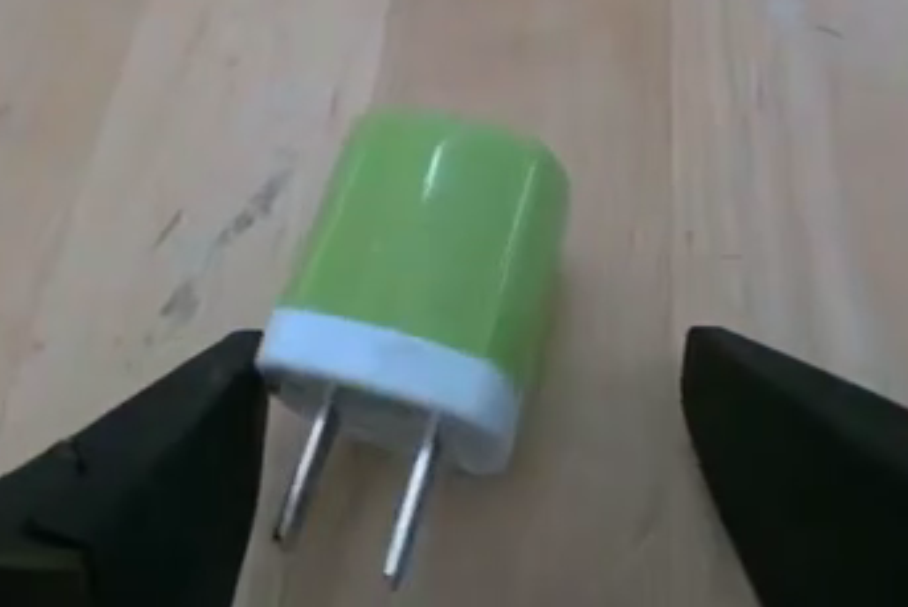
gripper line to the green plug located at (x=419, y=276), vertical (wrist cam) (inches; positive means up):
0.7
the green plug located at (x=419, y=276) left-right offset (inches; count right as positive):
-0.3
